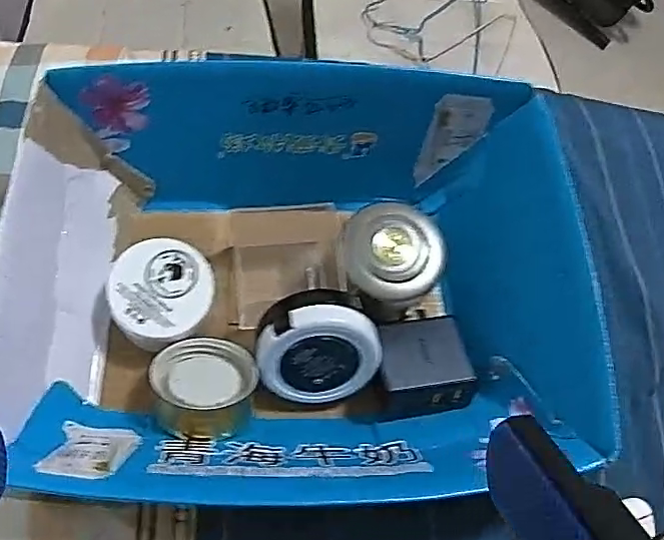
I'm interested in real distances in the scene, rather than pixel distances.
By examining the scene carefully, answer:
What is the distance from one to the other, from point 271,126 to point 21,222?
0.573 ft

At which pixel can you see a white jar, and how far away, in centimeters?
(161, 291), 37.2 centimeters

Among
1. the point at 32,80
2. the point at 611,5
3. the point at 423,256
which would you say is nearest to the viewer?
the point at 423,256

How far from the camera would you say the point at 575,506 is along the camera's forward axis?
0.086m

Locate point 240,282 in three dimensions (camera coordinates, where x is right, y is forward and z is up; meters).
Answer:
(-0.064, 0.426, -0.009)

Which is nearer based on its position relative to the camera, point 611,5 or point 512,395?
point 512,395

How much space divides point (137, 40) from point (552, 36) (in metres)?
1.259

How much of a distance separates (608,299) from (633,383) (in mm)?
71

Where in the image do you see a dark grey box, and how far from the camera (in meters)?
(425, 364), 0.375 meters

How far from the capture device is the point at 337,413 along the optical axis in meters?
0.395

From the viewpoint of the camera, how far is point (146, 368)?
390 mm

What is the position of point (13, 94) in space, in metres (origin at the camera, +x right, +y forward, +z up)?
(-0.273, 0.465, 0.152)

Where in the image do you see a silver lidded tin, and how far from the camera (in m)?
[395, 253], 0.385 m

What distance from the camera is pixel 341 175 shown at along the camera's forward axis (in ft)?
1.437

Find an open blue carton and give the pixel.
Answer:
(319,469)

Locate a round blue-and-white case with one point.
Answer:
(319, 359)

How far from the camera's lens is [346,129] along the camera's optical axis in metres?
0.407

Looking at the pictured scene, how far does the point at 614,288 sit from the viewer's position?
471mm

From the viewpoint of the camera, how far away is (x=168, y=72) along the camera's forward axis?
14.18 inches

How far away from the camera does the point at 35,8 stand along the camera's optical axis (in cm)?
91.4

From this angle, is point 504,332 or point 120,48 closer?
point 504,332

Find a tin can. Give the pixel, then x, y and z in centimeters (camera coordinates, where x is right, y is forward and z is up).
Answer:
(204, 384), at (-7.4, 35.4, -6.8)

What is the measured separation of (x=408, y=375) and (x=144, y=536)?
19.4cm
